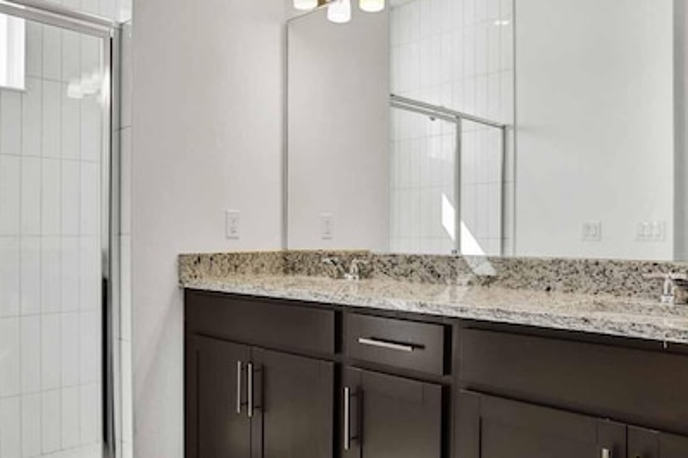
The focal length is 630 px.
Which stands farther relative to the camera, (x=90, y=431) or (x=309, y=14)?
(x=309, y=14)

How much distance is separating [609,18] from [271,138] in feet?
4.61

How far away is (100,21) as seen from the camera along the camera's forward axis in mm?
2307

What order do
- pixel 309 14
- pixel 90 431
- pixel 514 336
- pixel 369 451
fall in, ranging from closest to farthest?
pixel 514 336, pixel 369 451, pixel 90 431, pixel 309 14

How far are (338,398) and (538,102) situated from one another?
1.13m

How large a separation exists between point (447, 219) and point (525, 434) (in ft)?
3.22

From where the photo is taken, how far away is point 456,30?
2.28 meters

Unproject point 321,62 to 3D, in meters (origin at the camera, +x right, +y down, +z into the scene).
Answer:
(-0.10, -0.72, 2.72)

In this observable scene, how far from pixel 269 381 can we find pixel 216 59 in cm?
133

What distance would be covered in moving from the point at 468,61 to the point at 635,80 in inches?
22.6

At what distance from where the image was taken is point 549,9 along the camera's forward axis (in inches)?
80.5

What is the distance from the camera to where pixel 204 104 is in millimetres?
2502

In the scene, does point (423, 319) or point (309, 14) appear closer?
point (423, 319)

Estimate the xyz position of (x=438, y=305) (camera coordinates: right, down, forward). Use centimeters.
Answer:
(24, 20, 161)

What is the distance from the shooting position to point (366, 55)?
2.57 meters

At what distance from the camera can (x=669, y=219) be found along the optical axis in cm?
179

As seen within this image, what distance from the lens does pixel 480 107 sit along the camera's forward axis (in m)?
2.21

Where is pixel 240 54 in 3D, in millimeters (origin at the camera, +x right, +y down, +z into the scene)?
(-442, -740, 2641)

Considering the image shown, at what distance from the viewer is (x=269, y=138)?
276 centimetres

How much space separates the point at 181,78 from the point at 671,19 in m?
1.66

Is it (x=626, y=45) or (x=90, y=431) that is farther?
(x=90, y=431)

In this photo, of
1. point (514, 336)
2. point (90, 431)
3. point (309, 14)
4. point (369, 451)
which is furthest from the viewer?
point (309, 14)

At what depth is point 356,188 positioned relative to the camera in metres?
2.63
